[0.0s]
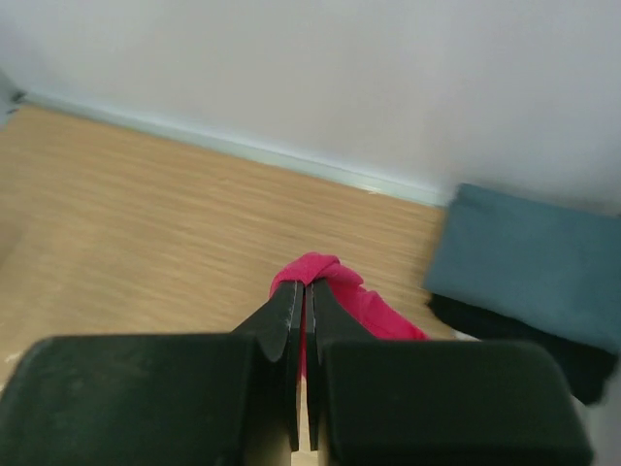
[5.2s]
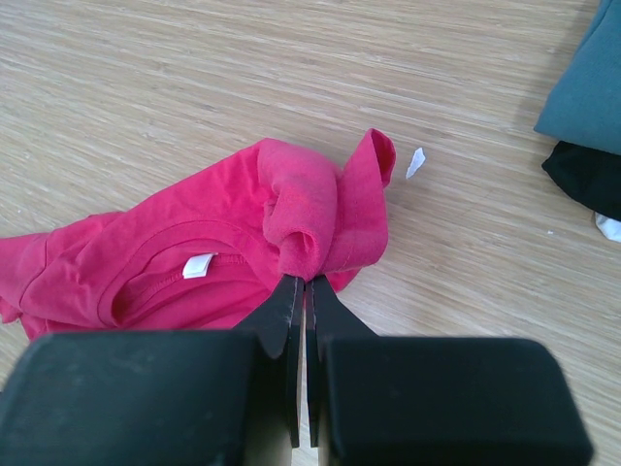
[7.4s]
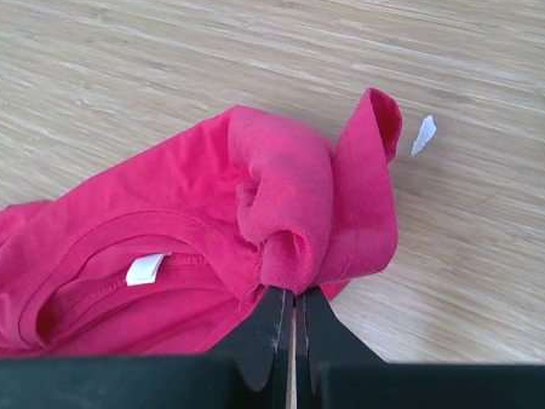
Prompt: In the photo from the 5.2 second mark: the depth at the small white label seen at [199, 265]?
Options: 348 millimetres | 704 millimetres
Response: 348 millimetres

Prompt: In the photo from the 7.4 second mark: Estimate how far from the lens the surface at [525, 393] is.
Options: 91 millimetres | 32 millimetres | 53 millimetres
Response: 32 millimetres

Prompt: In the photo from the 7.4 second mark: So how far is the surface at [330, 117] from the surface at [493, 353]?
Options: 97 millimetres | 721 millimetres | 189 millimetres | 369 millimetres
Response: 189 millimetres

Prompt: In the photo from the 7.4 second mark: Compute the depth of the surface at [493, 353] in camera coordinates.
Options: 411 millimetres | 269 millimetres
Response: 269 millimetres

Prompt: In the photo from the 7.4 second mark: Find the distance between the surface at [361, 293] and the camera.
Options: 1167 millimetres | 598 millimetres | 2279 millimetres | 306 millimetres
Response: 306 millimetres

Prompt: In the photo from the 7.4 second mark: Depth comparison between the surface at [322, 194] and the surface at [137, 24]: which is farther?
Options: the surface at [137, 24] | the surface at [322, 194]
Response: the surface at [137, 24]

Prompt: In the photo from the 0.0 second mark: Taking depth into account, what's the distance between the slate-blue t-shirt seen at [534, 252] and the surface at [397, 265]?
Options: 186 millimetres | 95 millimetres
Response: 186 millimetres

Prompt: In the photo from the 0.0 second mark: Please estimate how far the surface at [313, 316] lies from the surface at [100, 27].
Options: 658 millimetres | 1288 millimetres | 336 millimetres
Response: 658 millimetres

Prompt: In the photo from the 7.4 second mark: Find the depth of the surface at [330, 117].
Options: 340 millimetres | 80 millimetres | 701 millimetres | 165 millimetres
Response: 340 millimetres

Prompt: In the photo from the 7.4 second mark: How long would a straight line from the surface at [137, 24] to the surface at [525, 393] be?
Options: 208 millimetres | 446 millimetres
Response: 446 millimetres

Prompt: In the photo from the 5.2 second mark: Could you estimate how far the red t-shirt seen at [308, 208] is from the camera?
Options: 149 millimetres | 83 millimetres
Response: 149 millimetres

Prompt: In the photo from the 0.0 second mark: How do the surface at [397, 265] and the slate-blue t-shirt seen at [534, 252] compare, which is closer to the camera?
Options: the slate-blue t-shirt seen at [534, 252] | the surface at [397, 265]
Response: the slate-blue t-shirt seen at [534, 252]

